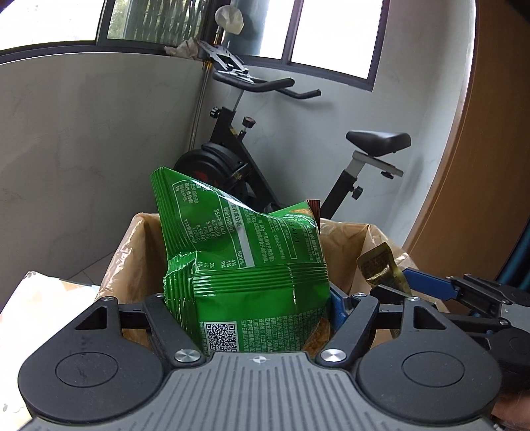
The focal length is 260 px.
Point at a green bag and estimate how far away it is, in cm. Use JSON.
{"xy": [247, 283], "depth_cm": 10.4}
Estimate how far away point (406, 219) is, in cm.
87.2
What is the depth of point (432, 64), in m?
0.787
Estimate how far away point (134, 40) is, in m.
0.866
